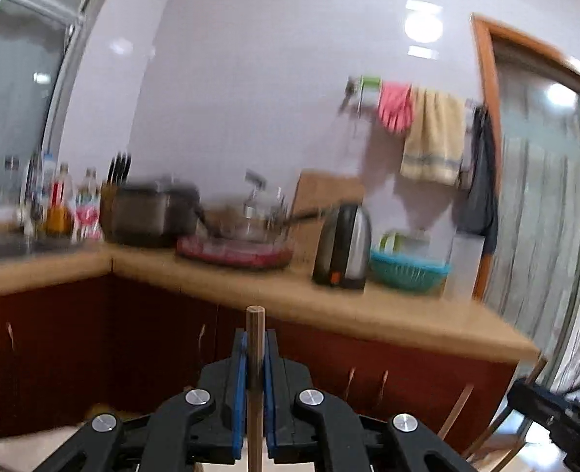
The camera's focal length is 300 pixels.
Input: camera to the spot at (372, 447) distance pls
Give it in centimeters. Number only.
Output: 5.9
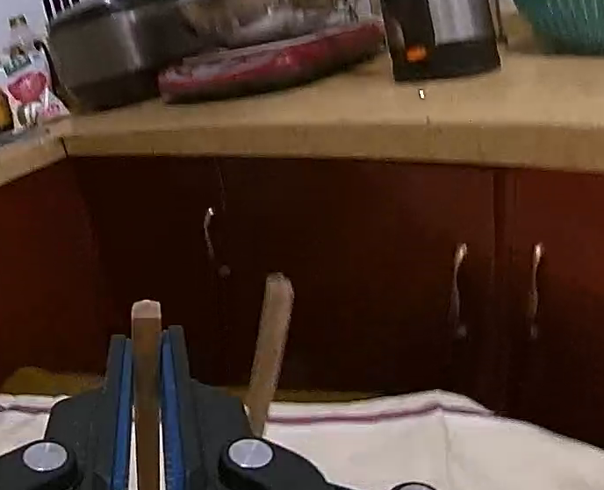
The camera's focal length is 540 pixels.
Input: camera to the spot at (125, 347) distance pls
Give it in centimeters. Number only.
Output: 11.4
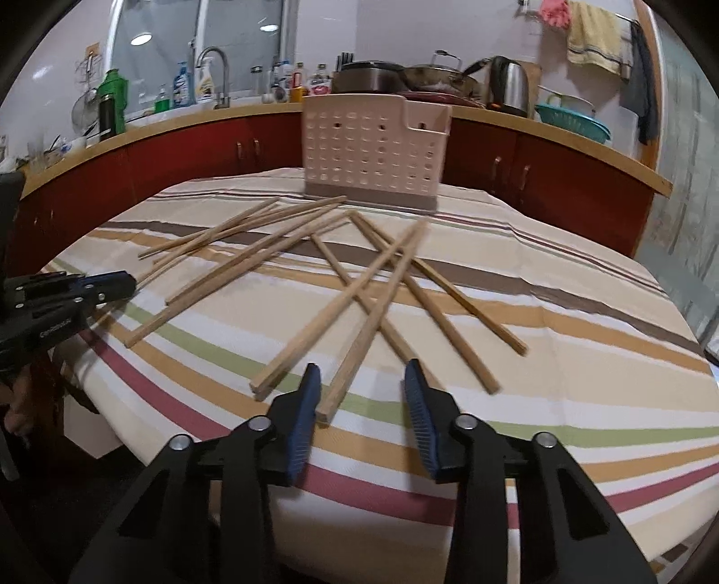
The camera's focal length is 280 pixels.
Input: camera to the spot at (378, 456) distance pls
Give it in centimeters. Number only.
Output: 10.1
